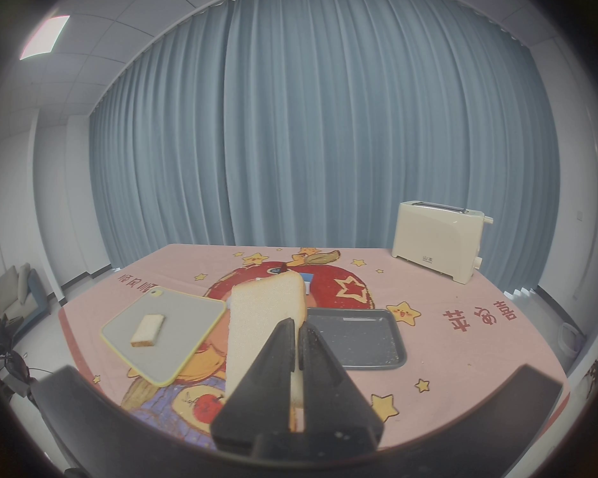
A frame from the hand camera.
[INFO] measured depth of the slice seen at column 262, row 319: 9.2 cm
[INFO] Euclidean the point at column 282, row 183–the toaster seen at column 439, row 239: 87.4 cm
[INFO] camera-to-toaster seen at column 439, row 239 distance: 32.2 cm
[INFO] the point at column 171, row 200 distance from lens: 120.5 cm
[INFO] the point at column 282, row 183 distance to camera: 99.6 cm
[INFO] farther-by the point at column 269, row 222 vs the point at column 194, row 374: 93.8 cm
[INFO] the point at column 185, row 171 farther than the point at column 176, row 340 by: 88.4 cm
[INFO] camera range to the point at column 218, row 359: 19.0 cm
